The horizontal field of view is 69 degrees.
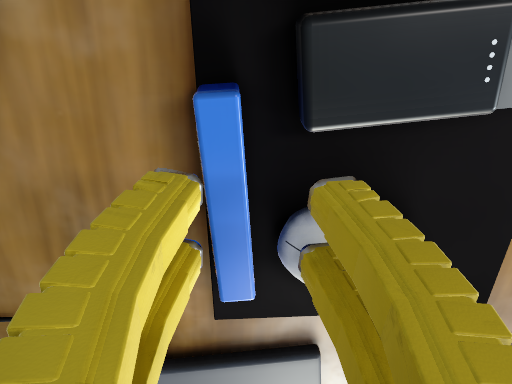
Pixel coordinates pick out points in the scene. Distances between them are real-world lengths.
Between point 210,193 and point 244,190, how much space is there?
0.019 m

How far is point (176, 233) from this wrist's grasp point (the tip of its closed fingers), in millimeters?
40

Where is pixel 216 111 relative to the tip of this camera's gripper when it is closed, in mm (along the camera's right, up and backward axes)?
(-19, 56, -43)

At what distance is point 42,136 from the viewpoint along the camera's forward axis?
8.75 inches

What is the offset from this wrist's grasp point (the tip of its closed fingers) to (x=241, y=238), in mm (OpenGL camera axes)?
(-8, -13, -80)

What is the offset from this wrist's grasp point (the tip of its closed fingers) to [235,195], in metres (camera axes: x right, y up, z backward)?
(-0.011, 0.013, -0.066)

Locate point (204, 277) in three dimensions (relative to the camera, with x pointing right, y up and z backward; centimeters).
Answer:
(-3.8, -6.4, -27.8)

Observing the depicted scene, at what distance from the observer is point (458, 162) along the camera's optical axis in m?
0.240

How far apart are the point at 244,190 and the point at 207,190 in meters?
0.021

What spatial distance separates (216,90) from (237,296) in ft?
0.440

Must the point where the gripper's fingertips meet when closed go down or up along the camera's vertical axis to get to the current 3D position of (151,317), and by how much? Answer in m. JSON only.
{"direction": "down", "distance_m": 0.024}

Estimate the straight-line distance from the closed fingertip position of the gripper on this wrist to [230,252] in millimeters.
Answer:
89

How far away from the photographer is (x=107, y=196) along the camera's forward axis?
9.56 inches

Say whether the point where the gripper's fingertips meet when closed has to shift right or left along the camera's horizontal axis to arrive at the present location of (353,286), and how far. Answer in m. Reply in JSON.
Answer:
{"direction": "right", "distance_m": 0.035}

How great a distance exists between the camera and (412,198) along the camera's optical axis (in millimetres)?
251

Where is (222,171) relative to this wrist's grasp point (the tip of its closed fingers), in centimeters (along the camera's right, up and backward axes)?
(-1.7, 2.6, -5.9)

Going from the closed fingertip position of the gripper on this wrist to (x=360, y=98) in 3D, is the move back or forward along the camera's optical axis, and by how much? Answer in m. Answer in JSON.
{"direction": "forward", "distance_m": 0.045}

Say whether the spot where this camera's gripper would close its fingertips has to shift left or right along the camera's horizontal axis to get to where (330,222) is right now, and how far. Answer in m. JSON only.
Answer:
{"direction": "right", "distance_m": 0.025}

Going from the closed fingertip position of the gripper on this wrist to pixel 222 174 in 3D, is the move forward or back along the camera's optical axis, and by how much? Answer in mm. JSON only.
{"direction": "forward", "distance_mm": 59}

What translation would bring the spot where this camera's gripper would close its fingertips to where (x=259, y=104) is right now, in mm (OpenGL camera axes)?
(3, 66, -70)
